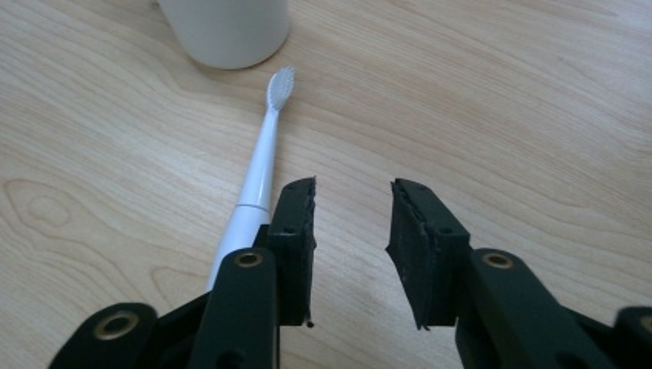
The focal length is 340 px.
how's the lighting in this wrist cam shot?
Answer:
fairly even, slightly dim
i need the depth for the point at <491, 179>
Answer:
17.4 centimeters.
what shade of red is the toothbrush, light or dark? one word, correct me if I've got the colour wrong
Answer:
white
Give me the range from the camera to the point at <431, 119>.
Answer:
18.9 centimeters.
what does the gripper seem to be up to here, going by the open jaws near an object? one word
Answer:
grasping
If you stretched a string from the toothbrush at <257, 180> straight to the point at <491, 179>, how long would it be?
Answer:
12.0 centimeters.
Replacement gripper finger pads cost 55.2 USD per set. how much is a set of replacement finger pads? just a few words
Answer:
55.2 USD per set
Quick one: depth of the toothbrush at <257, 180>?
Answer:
16.4 centimeters.
